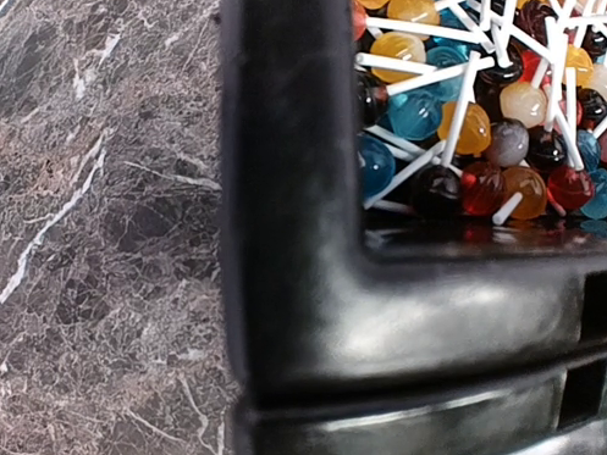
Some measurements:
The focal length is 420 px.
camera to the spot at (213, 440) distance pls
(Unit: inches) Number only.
8.0
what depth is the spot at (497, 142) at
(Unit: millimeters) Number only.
114
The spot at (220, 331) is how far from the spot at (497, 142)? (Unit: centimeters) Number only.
15.4
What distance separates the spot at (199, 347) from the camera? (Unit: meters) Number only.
0.203
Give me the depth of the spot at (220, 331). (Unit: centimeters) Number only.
20.2
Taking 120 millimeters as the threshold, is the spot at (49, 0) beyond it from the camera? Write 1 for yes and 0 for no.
1
